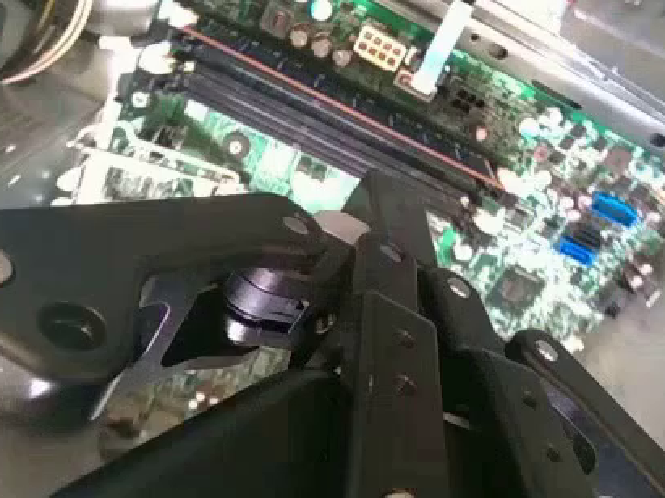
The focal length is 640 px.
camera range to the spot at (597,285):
0.28 m
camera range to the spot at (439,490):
0.07 m
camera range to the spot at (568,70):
0.25 m
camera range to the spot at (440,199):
0.26 m
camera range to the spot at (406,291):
0.11 m
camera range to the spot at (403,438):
0.07 m
